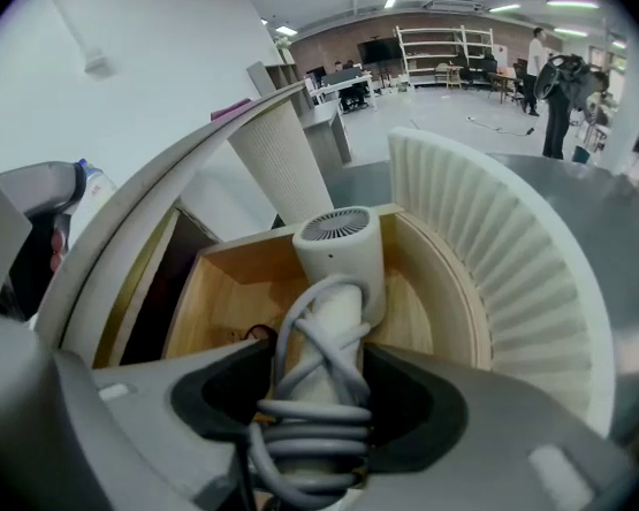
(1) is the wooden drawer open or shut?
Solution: open
(2) which is nearer, the dryer @ (339, 244) or the spot at pixel (242, 177)
Solution: the dryer @ (339, 244)
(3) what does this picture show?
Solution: a gripper holding a white hair dryer with its grey cord wrapped around it, over an open wooden drawer in a large office-like room.
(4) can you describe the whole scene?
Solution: in the foreground, a grey gripper holds a white hair dryer with a coiled grey cord above an open drawer with a wooden inside and a curved, ribbed white front. behind it is a bright room with white walls, desks, a dark screen and white shelves. a few people are around, including some standing on the right.
